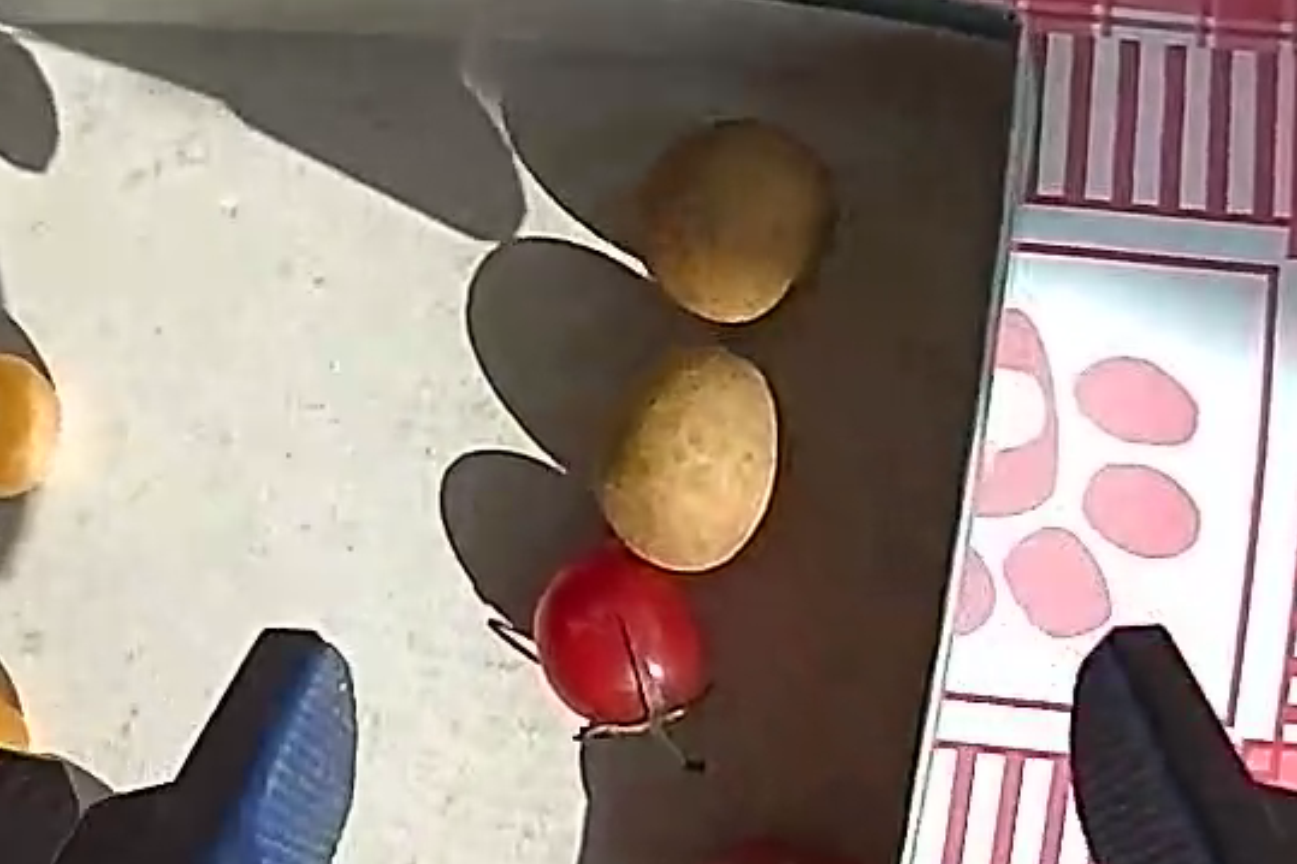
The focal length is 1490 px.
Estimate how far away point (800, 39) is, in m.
0.193
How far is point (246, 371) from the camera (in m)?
0.227
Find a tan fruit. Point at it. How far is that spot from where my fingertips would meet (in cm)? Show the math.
Where the fingertips would meet: pixel (719, 694), depth: about 12.9 cm
Tan fruit: pixel (696, 451), depth: about 18.3 cm
Forward = object depth - fingertip depth = 18.3 - 12.9 = 5.4 cm
Right of the fingertips: about -0.2 cm
Down from the fingertips: about -1.6 cm
Straight-line distance = sqrt(forward^2 + right^2 + down^2) = sqrt(5.4^2 + (-0.2)^2 + (-1.6)^2) = 5.6 cm
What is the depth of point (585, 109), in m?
0.219
